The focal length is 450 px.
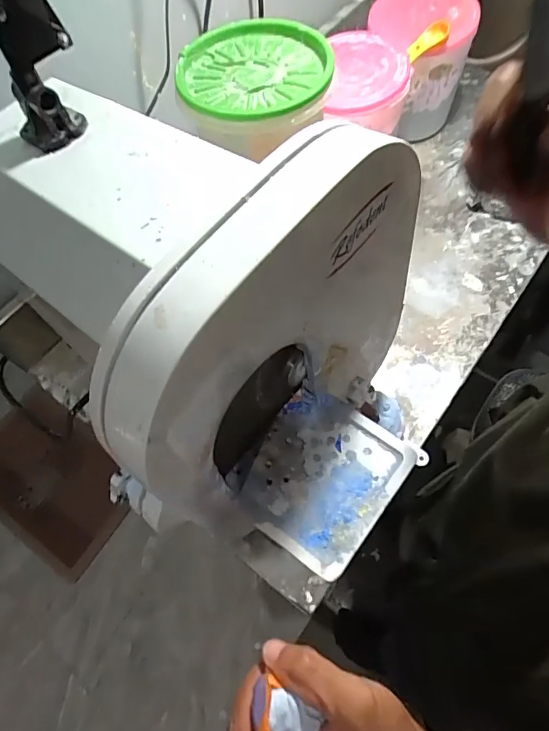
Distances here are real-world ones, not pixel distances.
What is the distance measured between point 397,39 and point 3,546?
1.558m

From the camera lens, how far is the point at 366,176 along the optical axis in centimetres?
26.8

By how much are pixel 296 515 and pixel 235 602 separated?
1.167m

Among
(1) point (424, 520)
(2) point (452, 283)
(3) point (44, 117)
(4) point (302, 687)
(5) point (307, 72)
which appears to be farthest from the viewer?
(2) point (452, 283)

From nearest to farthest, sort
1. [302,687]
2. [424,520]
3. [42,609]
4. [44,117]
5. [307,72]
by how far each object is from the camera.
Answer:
1. [302,687]
2. [44,117]
3. [307,72]
4. [424,520]
5. [42,609]

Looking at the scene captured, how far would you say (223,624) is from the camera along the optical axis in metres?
1.328

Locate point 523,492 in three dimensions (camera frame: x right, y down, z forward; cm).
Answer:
(18.8, 9.6, 34.2)

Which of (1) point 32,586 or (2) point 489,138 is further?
(1) point 32,586

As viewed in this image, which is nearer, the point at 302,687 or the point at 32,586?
the point at 302,687

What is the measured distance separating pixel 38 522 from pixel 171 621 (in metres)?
0.539

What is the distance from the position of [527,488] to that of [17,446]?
1563 mm

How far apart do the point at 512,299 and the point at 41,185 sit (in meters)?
0.579

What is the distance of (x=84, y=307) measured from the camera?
329mm

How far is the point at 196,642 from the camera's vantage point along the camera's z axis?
129.4cm

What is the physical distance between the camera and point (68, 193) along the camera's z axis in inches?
12.82

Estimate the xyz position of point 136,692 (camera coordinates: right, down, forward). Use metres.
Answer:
(-0.362, 0.857, 1.187)

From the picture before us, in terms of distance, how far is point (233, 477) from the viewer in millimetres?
386

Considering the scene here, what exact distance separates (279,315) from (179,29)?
20.23 inches

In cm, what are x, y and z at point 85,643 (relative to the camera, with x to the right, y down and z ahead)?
(-51.3, 75.5, 123.2)

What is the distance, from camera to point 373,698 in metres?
0.248

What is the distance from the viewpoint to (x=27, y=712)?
1156mm

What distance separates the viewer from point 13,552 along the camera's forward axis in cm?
134.2

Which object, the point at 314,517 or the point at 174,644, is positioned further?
the point at 174,644
